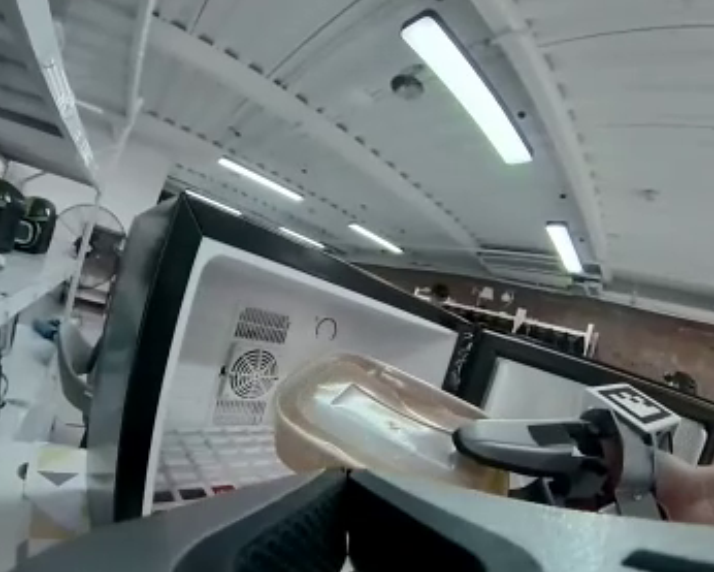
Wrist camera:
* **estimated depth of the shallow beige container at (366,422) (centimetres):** 19.7
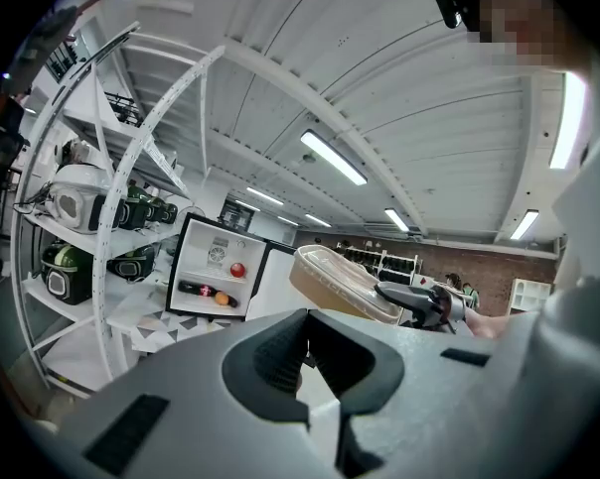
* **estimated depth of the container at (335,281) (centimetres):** 17.4
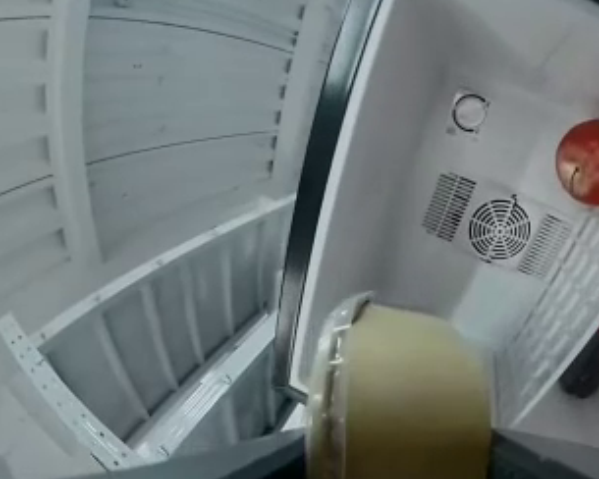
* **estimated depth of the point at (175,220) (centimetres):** 211.8
